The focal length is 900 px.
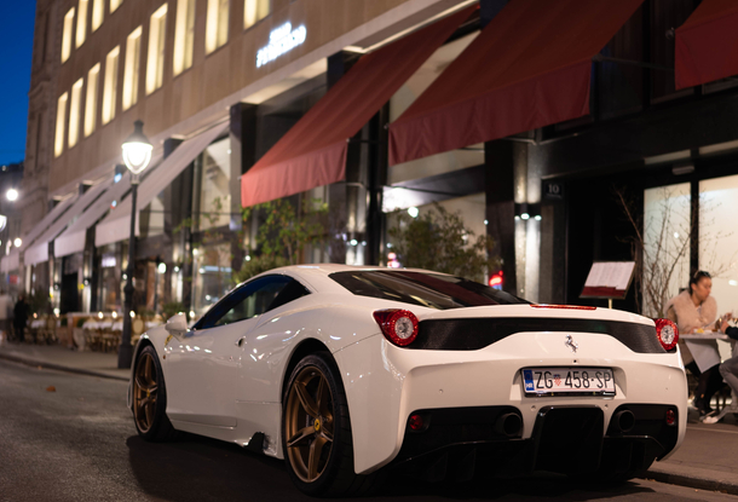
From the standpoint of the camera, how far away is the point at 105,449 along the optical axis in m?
6.98

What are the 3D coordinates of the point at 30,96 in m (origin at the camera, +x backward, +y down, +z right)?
(-45.38, -7.81, -17.06)

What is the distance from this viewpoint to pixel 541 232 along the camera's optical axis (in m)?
14.1

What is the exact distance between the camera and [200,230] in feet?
85.0

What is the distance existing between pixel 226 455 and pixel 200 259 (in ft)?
63.6

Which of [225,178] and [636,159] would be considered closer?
[636,159]

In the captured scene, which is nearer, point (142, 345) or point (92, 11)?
point (142, 345)

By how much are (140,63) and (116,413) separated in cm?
2212

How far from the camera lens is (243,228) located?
22.6 m

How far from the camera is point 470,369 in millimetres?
4646

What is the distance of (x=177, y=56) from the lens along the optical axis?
88.1 feet

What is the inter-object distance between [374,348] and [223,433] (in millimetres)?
2004

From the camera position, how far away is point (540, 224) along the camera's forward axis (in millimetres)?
14153

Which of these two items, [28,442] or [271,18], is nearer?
[28,442]

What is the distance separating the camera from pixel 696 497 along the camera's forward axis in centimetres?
550

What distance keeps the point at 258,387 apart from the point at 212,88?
65.1 feet

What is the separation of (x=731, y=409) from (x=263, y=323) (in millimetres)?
5315

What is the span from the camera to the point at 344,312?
16.6 ft

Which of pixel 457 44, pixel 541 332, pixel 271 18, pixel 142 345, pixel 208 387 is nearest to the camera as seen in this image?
pixel 541 332

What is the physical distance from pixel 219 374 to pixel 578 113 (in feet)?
16.7

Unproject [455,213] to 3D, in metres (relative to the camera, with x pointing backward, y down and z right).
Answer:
(-14.60, -0.61, 1.41)

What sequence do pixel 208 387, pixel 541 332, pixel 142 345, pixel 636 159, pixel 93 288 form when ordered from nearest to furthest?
pixel 541 332, pixel 208 387, pixel 142 345, pixel 636 159, pixel 93 288

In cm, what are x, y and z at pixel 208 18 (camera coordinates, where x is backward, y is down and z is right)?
(-2481, -642, -443)
